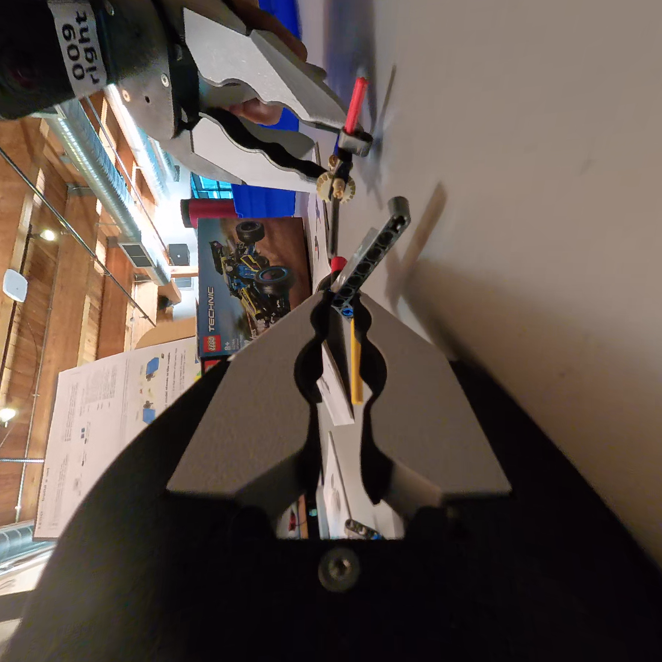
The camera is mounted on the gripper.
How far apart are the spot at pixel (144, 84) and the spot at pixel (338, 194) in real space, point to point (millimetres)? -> 137 mm
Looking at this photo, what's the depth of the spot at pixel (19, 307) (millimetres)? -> Roughly 3932 mm.
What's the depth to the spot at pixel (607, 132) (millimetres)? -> Maybe 55 mm.
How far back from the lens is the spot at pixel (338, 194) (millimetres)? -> Its depth is about 173 mm.
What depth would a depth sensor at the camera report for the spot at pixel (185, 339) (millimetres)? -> It's roughly 568 mm from the lens.
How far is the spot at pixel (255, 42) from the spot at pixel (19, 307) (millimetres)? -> roughly 5067 mm
